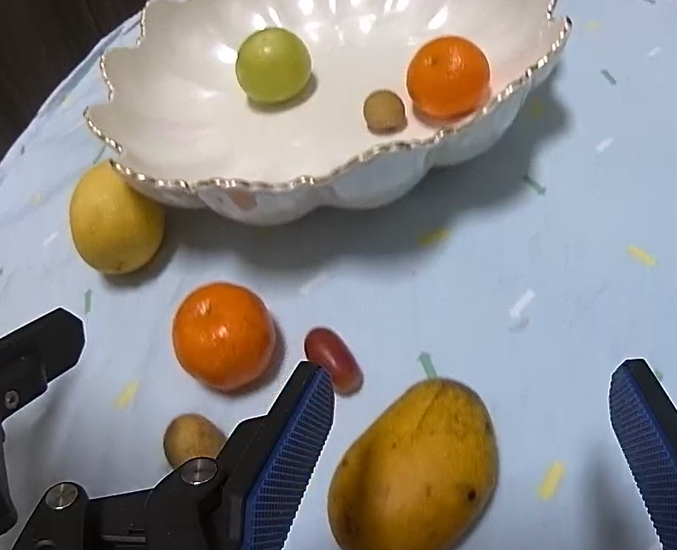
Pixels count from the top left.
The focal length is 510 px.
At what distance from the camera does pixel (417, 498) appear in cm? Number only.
14.8
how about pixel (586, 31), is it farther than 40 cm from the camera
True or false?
false
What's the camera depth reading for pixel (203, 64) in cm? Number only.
34.0
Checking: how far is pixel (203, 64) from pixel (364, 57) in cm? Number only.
11.8
